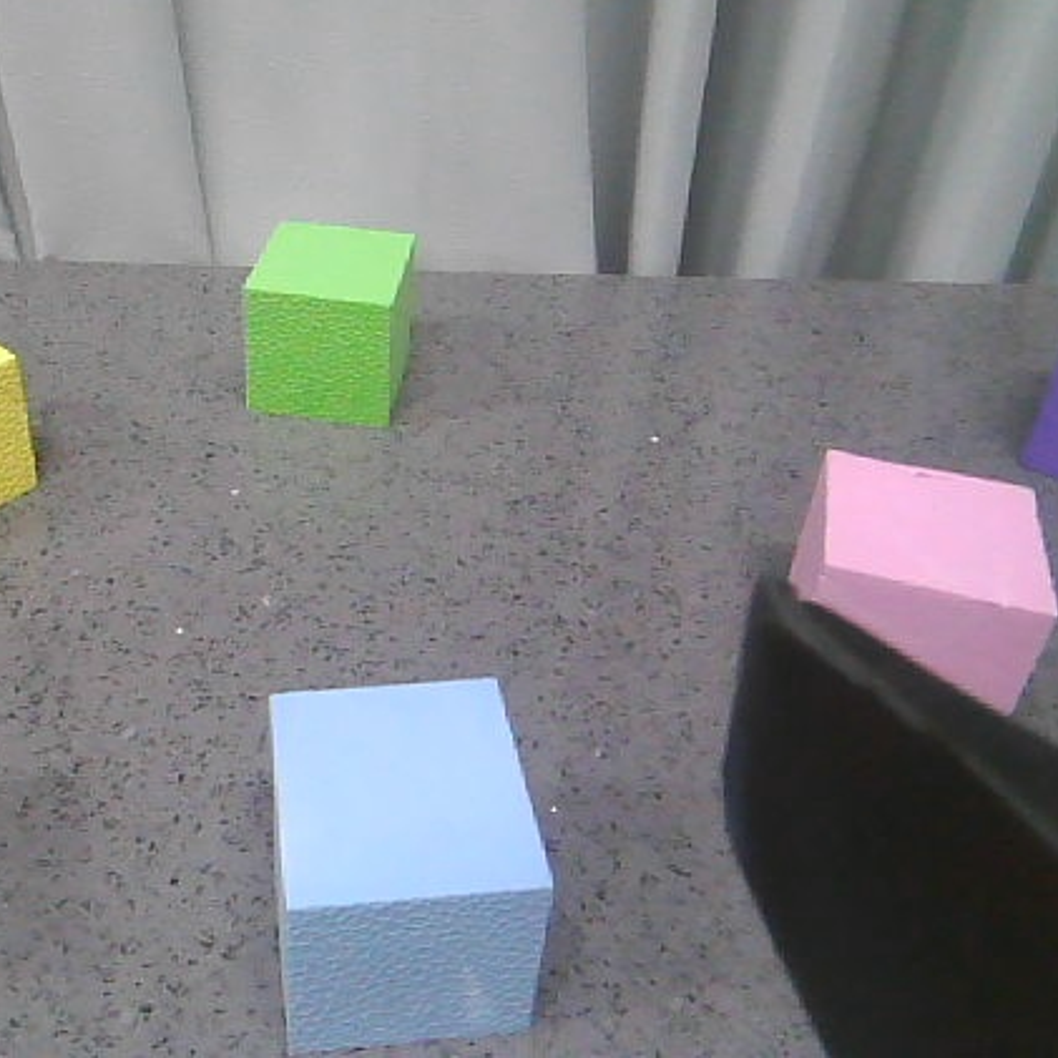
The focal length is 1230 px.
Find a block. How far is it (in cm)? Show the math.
Pixel: (413, 870)
Edges: (278, 873), (543, 855)
Apparent size = √((543 - 278)² + (873 - 855)²) = 266 px
Actual size ≈ 6.0 cm
Distance = focal length × actual size / apparent size = 1230 × 6.0 / 266 = 27.7 cm
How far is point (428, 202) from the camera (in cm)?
61.2
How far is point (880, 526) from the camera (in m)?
0.375
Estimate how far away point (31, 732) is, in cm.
38.0
